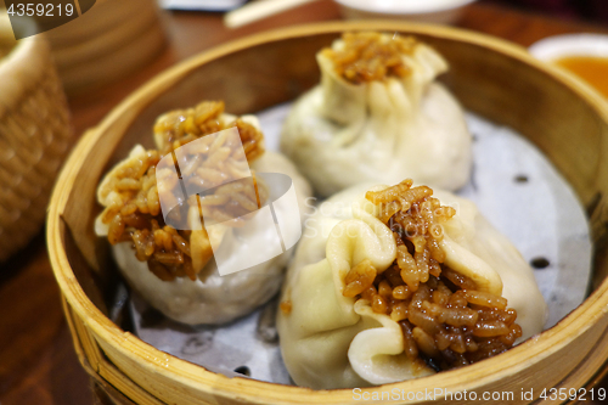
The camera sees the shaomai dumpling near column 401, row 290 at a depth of 12.9 centimetres.
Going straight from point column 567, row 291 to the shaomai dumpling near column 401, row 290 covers 6.3 centimetres.
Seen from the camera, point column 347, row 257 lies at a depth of 14.2 centimetres.
